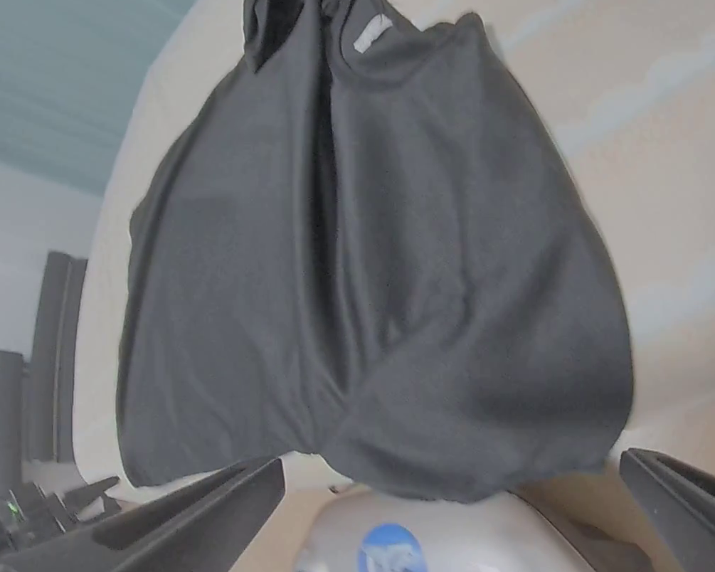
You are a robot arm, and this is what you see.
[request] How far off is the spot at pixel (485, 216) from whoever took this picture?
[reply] About 0.144 m.
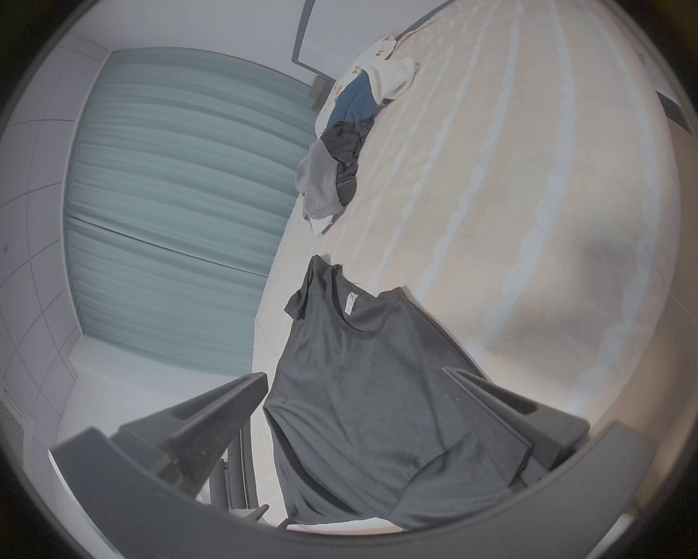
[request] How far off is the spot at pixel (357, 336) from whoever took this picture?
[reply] About 0.242 m.
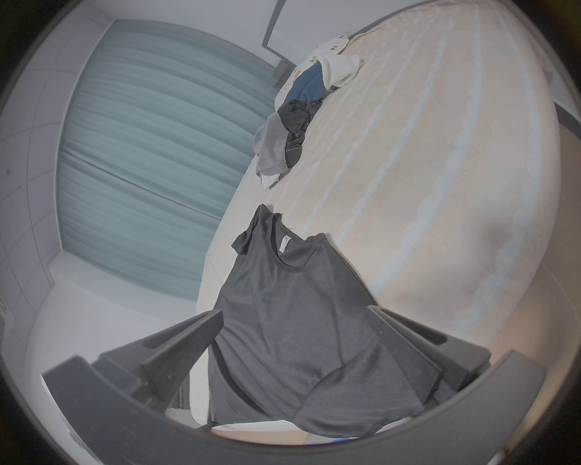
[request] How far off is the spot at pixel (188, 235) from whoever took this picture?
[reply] About 1.687 m.
